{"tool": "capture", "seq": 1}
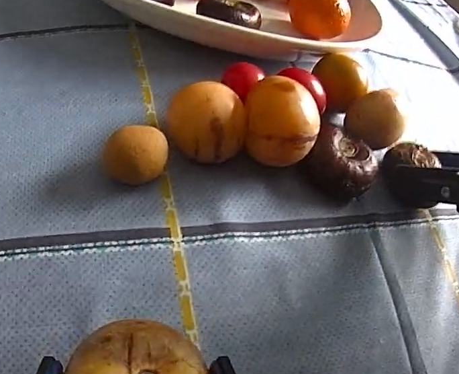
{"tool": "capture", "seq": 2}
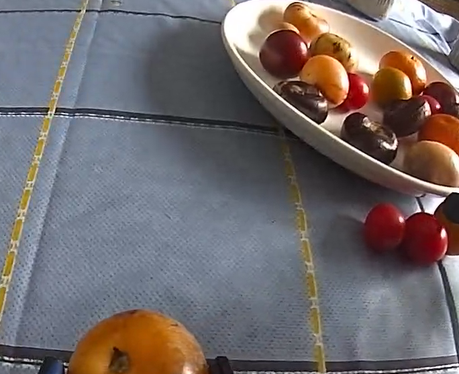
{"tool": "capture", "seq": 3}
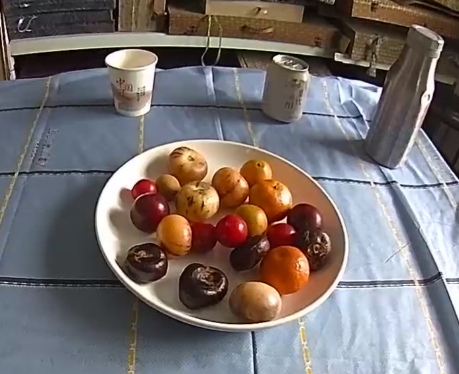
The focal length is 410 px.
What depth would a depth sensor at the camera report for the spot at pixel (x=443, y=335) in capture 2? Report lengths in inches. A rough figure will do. roughly 9 inches
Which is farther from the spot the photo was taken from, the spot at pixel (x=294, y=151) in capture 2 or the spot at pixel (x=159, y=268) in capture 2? the spot at pixel (x=294, y=151) in capture 2
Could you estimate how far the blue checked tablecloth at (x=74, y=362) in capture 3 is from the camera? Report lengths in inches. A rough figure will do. roughly 12 inches
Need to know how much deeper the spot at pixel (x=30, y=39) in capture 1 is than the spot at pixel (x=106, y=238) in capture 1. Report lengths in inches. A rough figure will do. roughly 3 inches
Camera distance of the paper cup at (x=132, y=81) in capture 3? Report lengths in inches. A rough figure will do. roughly 22 inches
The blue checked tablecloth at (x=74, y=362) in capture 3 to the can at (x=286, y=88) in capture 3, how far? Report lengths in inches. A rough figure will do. roughly 18 inches
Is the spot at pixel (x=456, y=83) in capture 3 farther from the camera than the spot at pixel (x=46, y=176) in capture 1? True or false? true
